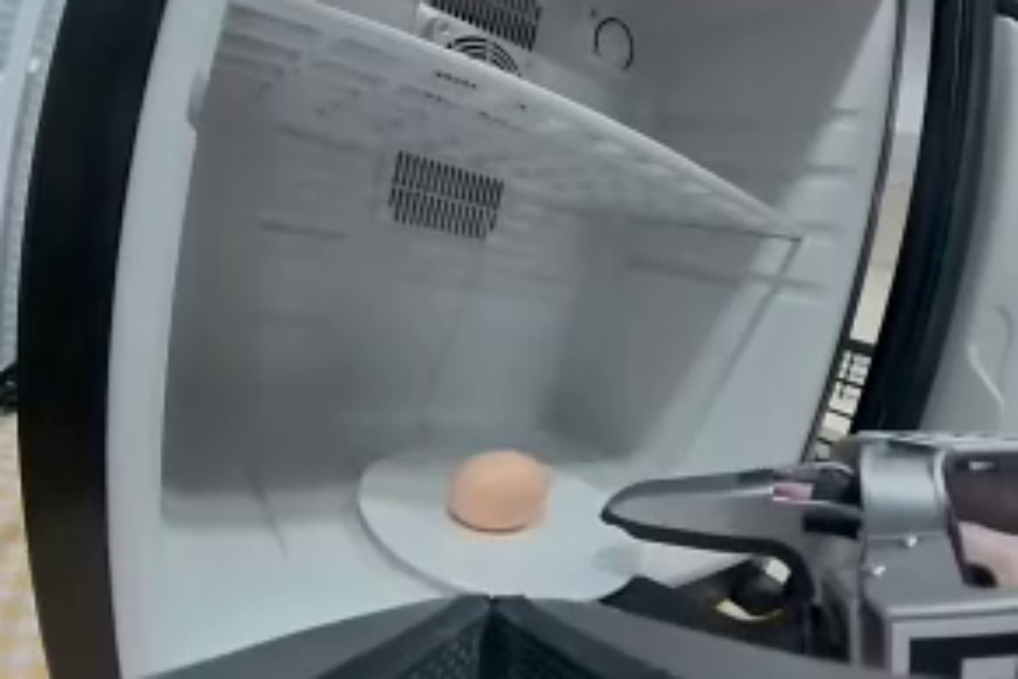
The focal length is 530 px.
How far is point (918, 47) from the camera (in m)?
0.25
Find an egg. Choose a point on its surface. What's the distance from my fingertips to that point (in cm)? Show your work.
Where the fingertips would meet: pixel (508, 588), depth ~ 11.0 cm
Egg: pixel (502, 491), depth ~ 25.8 cm
Ahead = object depth - fingertip depth = 25.8 - 11.0 = 14.8 cm
Right of the fingertips ~ 0.7 cm
Down from the fingertips ~ 2.0 cm
Distance = sqrt(ahead**2 + right**2 + down**2) = sqrt(14.8**2 + 0.7**2 + 2.0**2) = 15.0 cm
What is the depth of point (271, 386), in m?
0.33
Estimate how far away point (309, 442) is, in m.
0.34
